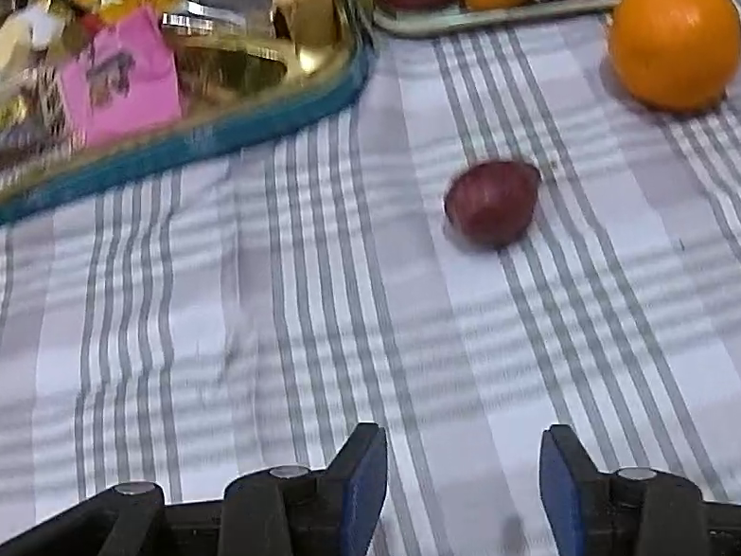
To keep a tool well away from the dark red plum, on which side of the large orange seen at (673,41) should it wait, left or right in the image?
=> Right
Once the image is turned upside down by a half-turn rotation, is the dark red plum on the right or left of the large orange seen at (673,41)?
=> Right
Which half of the picture would contain the part of the blue-rimmed gold tin seen at (238,134), right or left, after a flip that keeps the left and right edges where they are?
=> Left
If y coordinates were measured upward from the bottom edge of the photo, which of the large orange seen at (673,41) or the dark red plum would have the smaller y?
=> The dark red plum
